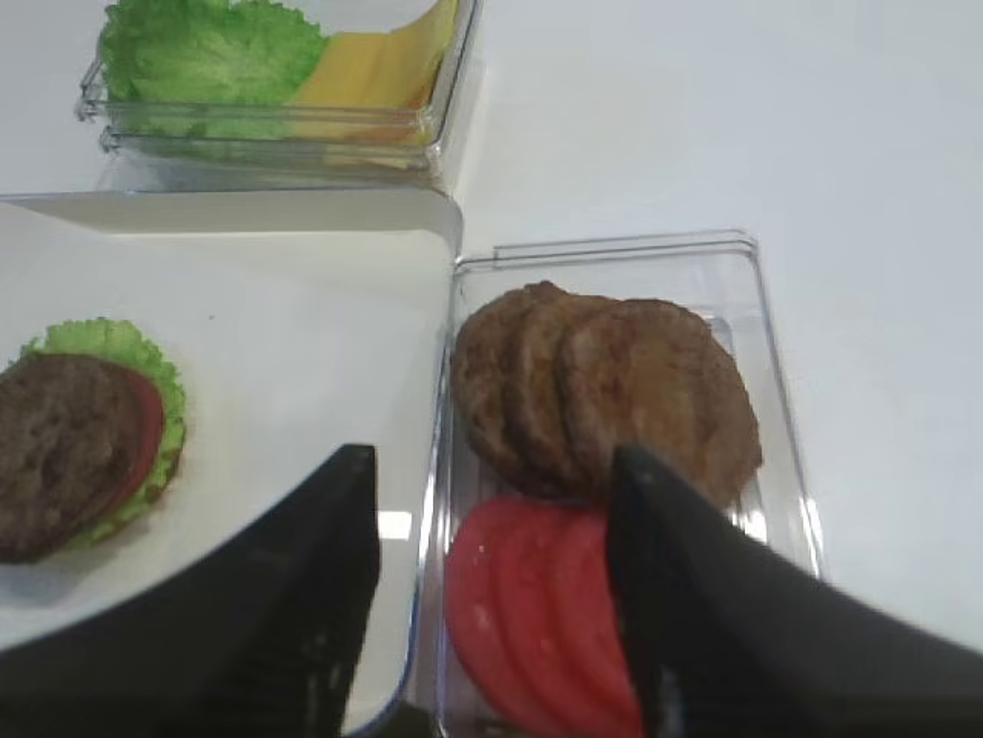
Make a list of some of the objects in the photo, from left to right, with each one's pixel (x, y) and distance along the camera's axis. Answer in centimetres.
1. brown burger patty: [71, 425]; 32.0 cm
2. green lettuce leaf: [105, 339]; 36.3 cm
3. red tomato slice: [151, 412]; 33.2 cm
4. green lettuce leaf: [255, 53]; 44.2 cm
5. white tray: [297, 326]; 38.3 cm
6. yellow cheese slice: [397, 68]; 41.5 cm
7. clear plastic container: [423, 143]; 37.0 cm
8. red tomato slice: [473, 623]; 25.3 cm
9. brown burger patty: [479, 365]; 29.6 cm
10. red tomato slice: [521, 561]; 27.1 cm
11. brown burger patty: [533, 409]; 28.4 cm
12. red tomato slice: [578, 585]; 26.5 cm
13. brown burger patty: [653, 374]; 29.8 cm
14. clear plastic container: [718, 277]; 36.6 cm

